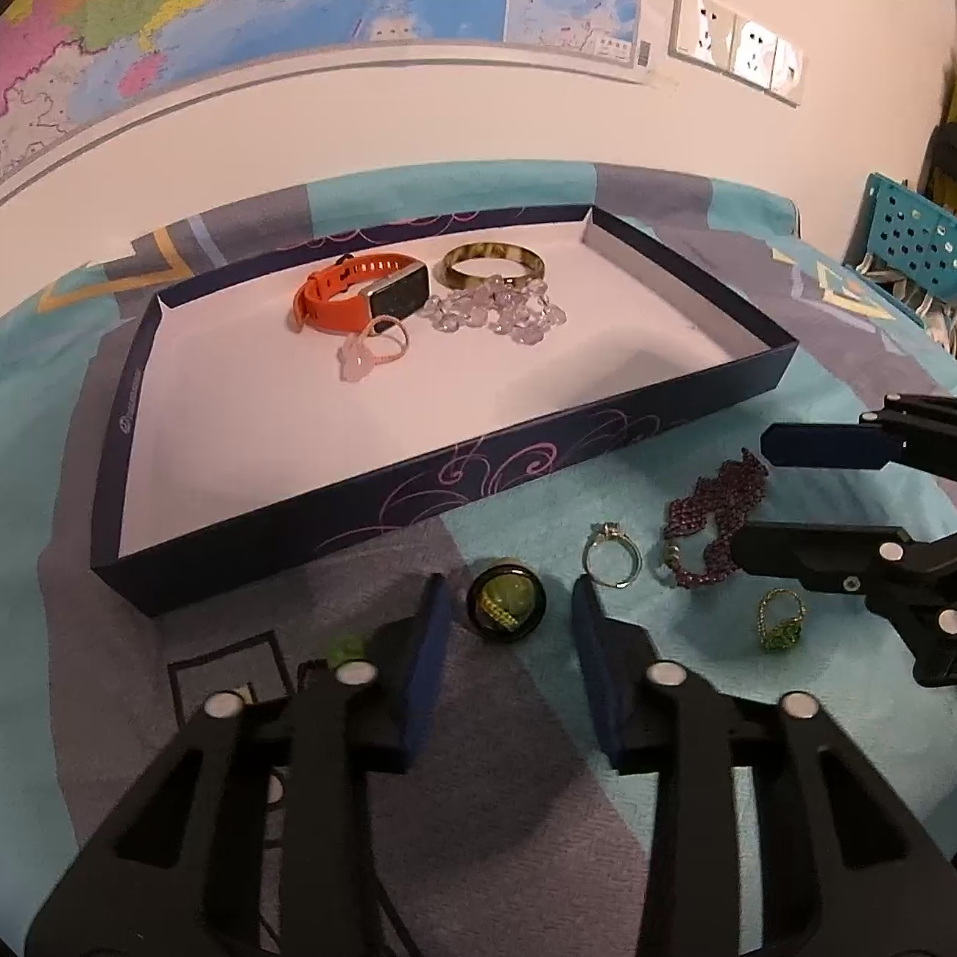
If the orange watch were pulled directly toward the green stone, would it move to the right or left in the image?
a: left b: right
b
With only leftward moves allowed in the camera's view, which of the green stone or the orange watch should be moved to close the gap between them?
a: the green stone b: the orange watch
a
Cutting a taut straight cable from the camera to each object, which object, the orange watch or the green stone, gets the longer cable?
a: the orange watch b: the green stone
a
